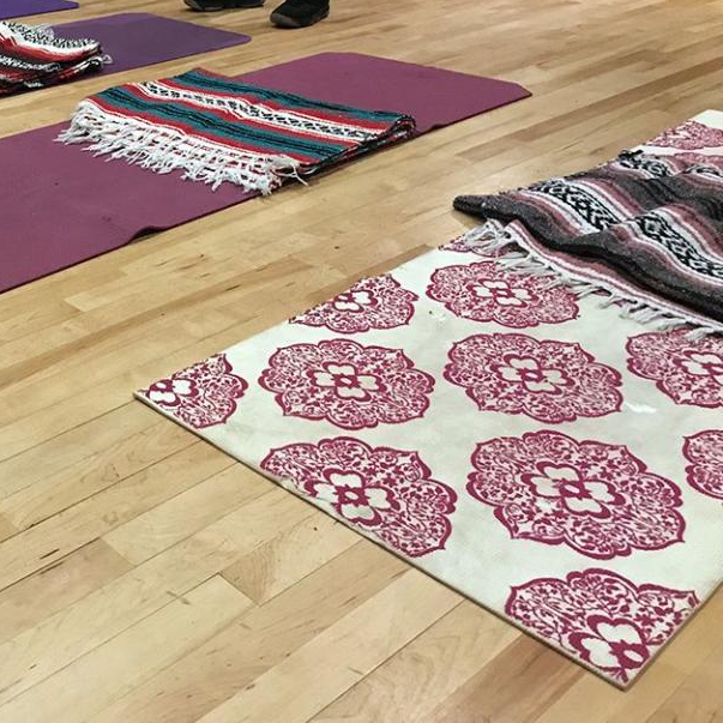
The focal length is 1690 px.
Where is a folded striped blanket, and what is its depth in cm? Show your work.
Pixel: (228, 130)
Endpoints: (72, 122), (410, 134)
Apparent size = sqrt((410 - 72)^2 + (134 - 122)^2) = 338 px
Actual size: about 79.5 cm
Distance = focal length * actual size / apparent size = 1690 * 79.5 / 338 = 397.5 cm
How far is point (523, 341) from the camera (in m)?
3.15
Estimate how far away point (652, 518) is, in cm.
279.3
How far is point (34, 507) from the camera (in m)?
2.87
